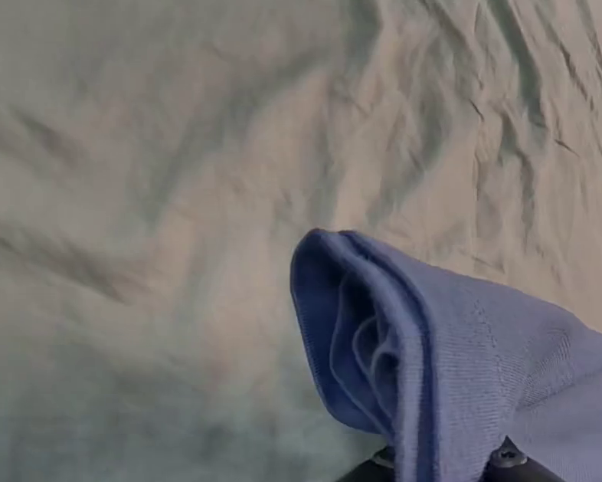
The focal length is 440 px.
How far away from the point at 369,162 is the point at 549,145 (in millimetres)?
166

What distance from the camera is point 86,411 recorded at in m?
0.142

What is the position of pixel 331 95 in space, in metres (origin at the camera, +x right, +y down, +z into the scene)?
(0.013, -0.074, 0.217)

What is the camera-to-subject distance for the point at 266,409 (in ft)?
0.543

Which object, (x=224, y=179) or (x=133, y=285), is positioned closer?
(x=133, y=285)

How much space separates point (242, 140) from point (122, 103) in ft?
0.184

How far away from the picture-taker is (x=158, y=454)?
14.7 centimetres

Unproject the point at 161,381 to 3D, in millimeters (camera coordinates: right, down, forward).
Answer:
(-54, 50, 156)

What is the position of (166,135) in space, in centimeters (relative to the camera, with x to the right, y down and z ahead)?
(-5.9, -4.3, 18.0)

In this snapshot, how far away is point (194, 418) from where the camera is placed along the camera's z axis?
0.156m

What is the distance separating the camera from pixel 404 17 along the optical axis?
0.257 metres

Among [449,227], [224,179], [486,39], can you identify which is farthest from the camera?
[486,39]

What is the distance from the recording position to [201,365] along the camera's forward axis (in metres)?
0.162

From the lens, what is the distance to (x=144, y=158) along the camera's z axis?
0.571 ft

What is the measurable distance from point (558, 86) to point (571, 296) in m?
0.194

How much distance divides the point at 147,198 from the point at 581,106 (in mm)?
360

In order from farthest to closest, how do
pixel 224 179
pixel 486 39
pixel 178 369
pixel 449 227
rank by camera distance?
pixel 486 39 > pixel 449 227 > pixel 224 179 > pixel 178 369

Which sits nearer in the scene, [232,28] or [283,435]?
[283,435]

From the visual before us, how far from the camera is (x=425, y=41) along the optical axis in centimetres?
25.8

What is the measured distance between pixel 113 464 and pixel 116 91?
143mm

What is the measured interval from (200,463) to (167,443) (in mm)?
14

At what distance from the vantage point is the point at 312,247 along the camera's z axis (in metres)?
0.128

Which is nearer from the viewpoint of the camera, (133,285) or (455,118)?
(133,285)
